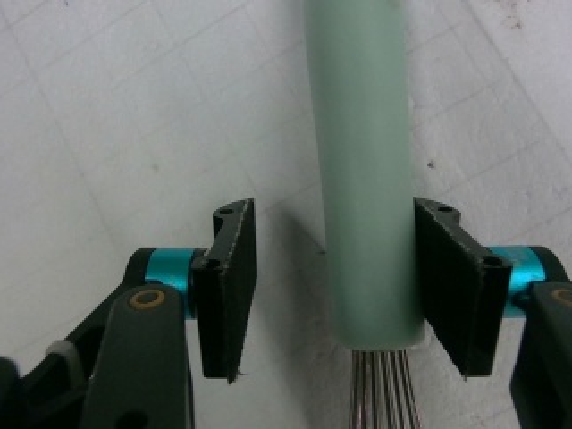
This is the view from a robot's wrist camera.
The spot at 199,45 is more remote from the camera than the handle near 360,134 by 0.041 metres.
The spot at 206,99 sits 0.119 metres from the camera.
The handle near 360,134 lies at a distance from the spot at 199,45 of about 0.069 metres.
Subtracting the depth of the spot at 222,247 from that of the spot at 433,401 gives 0.033 metres.
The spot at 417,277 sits 0.084 metres from the camera.
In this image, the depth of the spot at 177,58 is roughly 0.121 metres.
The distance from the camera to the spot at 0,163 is 0.130 metres.
